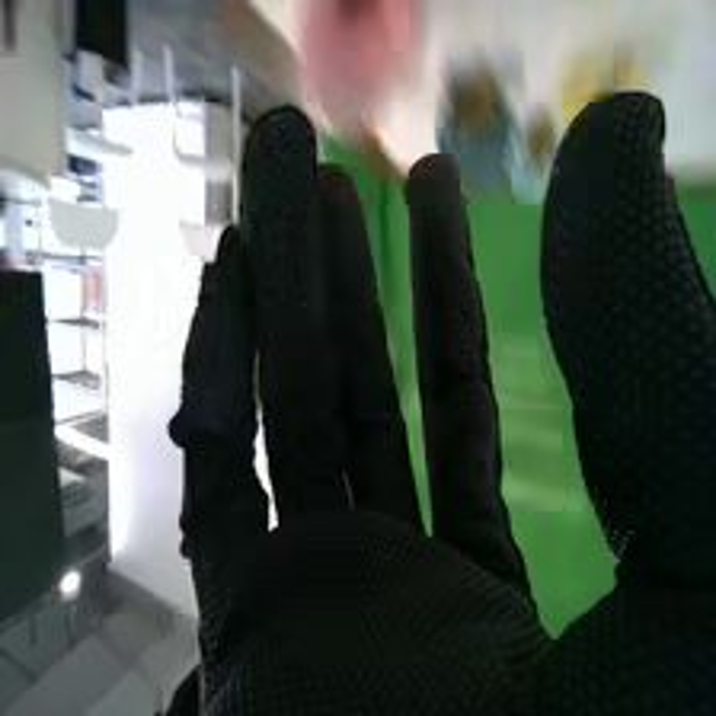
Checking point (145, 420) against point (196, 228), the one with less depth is point (196, 228).
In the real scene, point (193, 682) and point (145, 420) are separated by 124 cm, point to point.
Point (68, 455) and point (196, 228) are 282 cm apart.
